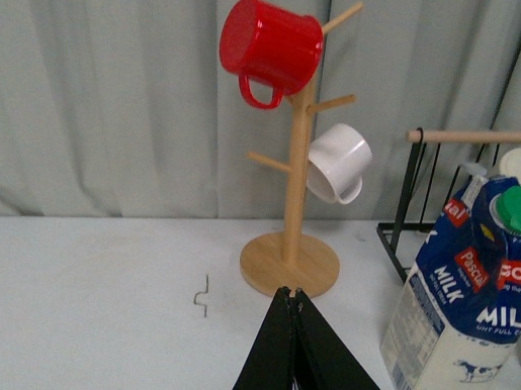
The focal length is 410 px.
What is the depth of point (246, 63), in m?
0.34
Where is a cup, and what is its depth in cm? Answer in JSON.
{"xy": [269, 43], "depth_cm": 33.0}
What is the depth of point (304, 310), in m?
0.09
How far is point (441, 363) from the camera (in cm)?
30.3
